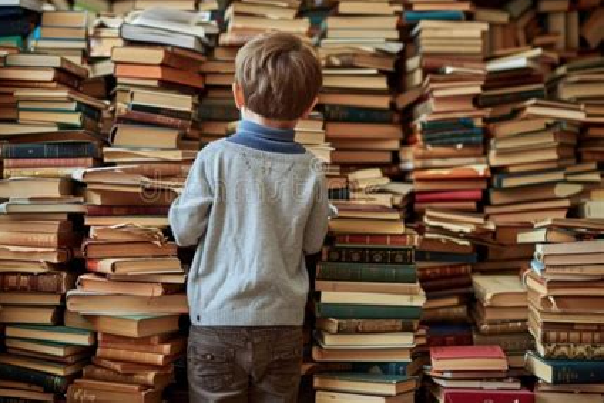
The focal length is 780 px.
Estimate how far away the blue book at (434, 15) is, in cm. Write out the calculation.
Edge pixels: (402, 17), (466, 16)
Physical size ≈ 25.9 cm
Apparent size = √((466 - 402)² + (17 - 16)²) = 64 px
Depth = focal length × physical size / apparent size = 780 × 25.9 / 64 = 315.7 cm
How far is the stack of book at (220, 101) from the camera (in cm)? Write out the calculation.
Edge pixels: (217, 46), (219, 137)
Physical size ≈ 34.8 cm
Apparent size = √((219 - 217)² + (137 - 46)²) = 91 px
Depth = focal length × physical size / apparent size = 780 × 34.8 / 91 = 298.3 cm
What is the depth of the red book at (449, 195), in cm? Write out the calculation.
Edge pixels: (414, 197), (483, 195)
Physical size ≈ 26.4 cm
Apparent size = √((483 - 414)² + (197 - 195)²) = 69 px
Depth = focal length × physical size / apparent size = 780 × 26.4 / 69 = 298.4 cm
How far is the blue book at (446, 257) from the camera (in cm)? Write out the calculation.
Edge pixels: (414, 255), (477, 258)
Physical size ≈ 22.5 cm
Apparent size = √((477 - 414)² + (258 - 255)²) = 63 px
Depth = focal length × physical size / apparent size = 780 × 22.5 / 63 = 278.6 cm
